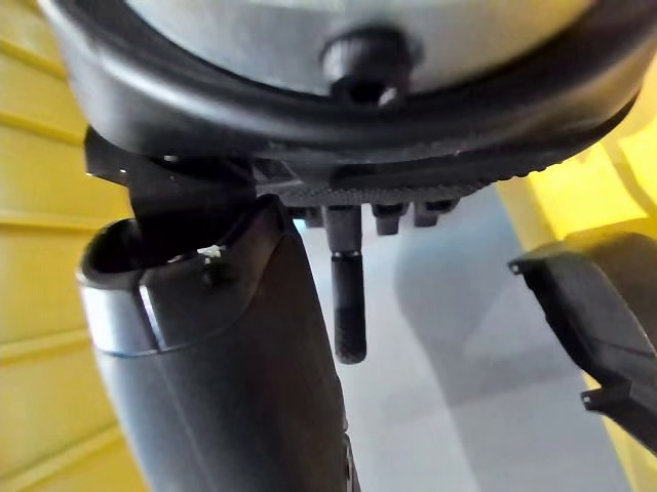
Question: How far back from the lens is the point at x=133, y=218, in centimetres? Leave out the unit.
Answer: 7.1

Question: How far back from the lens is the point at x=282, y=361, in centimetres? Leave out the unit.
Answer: 6.7

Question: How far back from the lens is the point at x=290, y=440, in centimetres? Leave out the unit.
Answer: 6.8

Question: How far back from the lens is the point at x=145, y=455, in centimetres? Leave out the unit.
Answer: 6.0

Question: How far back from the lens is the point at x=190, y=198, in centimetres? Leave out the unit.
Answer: 6.7

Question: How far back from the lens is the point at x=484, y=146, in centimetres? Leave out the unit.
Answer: 6.3

